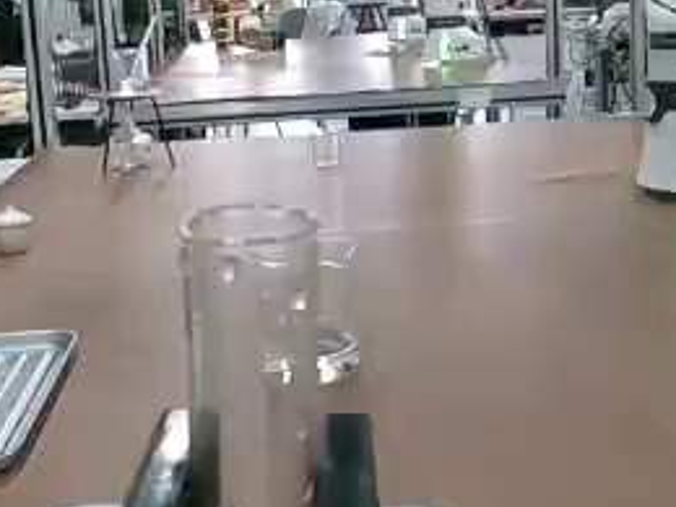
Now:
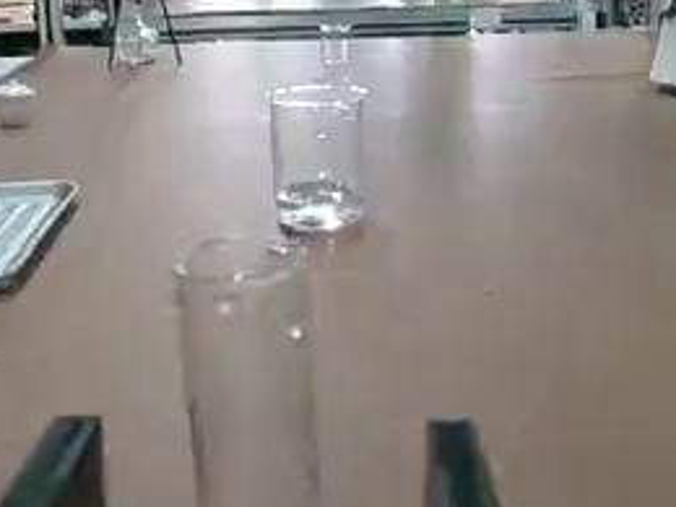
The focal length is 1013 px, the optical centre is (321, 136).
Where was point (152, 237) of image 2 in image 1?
[150, 396]
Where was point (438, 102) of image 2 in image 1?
[428, 214]
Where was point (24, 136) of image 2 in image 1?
[22, 265]
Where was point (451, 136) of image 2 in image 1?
[442, 258]
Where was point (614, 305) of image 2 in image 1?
[604, 476]
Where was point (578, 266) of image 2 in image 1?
[568, 426]
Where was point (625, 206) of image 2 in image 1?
[613, 347]
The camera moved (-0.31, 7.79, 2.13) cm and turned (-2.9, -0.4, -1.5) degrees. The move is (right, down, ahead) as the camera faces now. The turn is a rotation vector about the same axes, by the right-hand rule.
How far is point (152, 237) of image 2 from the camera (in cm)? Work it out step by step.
In image 1: (150, 396)
Lens distortion: small
Without the rotation = (150, 396) rotated by (2.9, 0.4, 1.5) degrees = (153, 337)
Shift in y = 337 - 237 = 100 px
Pixels from centre = 337 - 136 = 201 px
Depth = (focal length × move down - pixels from centre × move ahead) / shift = (1013 × 7.79 - 201 × 2.13) / 100 = (7891.27 - 428.13) / 100 = 7463.14 / 100 = 74.6 cm
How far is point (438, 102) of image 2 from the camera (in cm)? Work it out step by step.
In image 1: (428, 214)
Lens distortion: small
Without the rotation = (428, 214) rotated by (2.9, 0.4, 1.5) degrees = (433, 165)
Shift in y = 165 - 102 = 63 px
Pixels from centre = 165 - 136 = 29 px
Depth = (focal length × move down - pixels from centre × move ahead) / shift = (1013 × 7.79 - 29 × 2.13) / 63 = (7891.27 - 61.77) / 63 = 7829.5 / 63 = 124.3 cm
